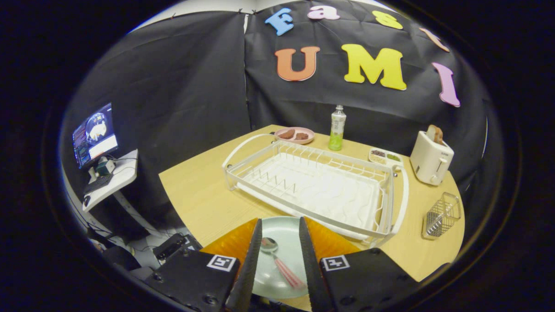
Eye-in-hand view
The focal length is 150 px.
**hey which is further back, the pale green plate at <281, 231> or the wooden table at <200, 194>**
The wooden table.

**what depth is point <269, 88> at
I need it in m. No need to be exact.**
About 0.94 metres.

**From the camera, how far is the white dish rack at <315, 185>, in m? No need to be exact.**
About 0.39 metres.

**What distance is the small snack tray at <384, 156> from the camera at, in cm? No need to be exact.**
About 53 centimetres.

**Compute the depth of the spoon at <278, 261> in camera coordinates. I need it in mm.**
About 175 millimetres.

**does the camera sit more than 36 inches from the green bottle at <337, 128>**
No.

